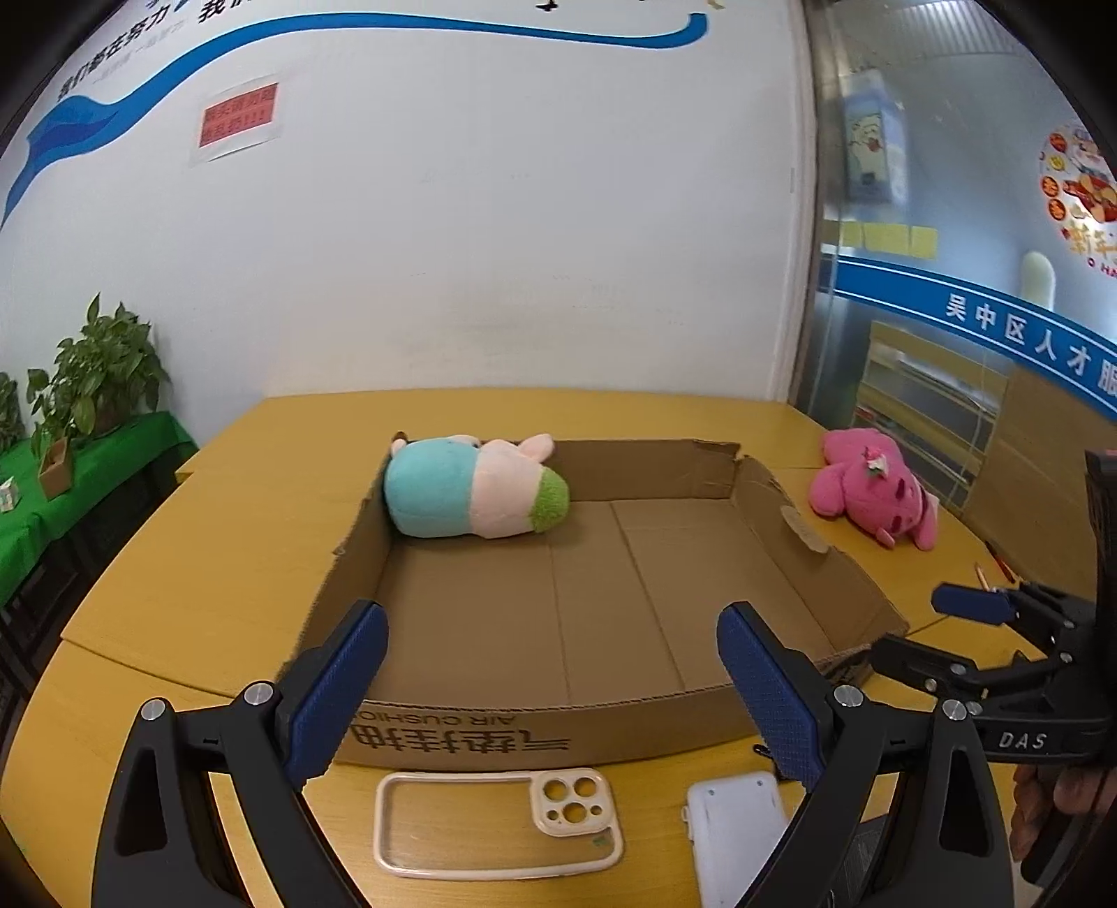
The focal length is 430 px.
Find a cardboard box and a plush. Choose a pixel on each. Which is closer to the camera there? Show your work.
Cardboard box: pixel (567, 645), depth ≈ 33.5 cm
Plush: pixel (444, 487), depth ≈ 40.0 cm
Depths: 33.5 < 40.0
Closer: cardboard box
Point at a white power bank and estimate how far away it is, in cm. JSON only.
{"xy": [734, 818], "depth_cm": 18.3}
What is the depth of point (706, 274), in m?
0.89
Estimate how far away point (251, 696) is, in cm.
6.5
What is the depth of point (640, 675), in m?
0.31
